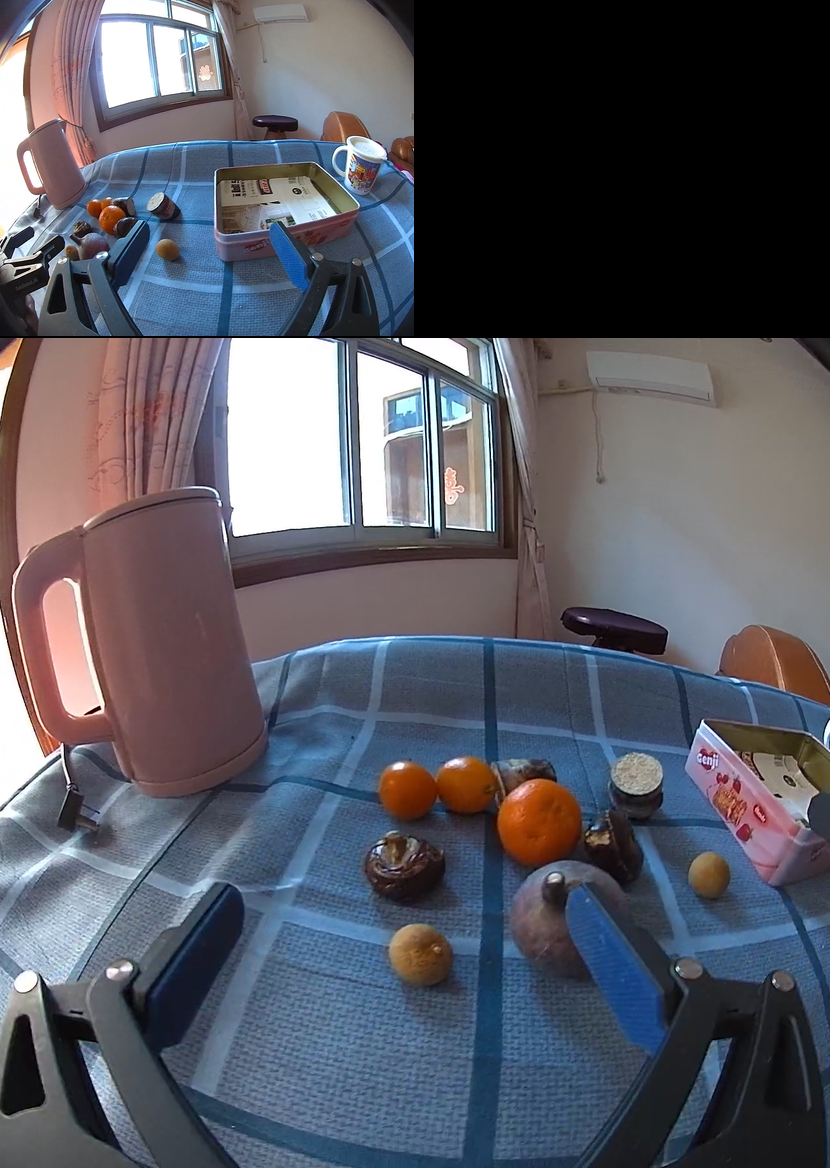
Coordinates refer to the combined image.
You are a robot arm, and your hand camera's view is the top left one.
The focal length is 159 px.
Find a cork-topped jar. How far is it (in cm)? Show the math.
Position in the image: (163, 206)
Opposite edges: (151, 197), (174, 219)
Apparent span = √((174 - 151)² + (219 - 197)²) = 32 px
True span ≈ 5.0 cm
Distance = focal length · true span / apparent span = 159 · 5.0 / 32 = 24.8 cm
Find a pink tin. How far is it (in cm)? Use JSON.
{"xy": [321, 234], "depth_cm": 14.9}
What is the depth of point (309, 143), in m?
0.315
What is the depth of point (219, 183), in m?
0.289
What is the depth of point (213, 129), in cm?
195.8
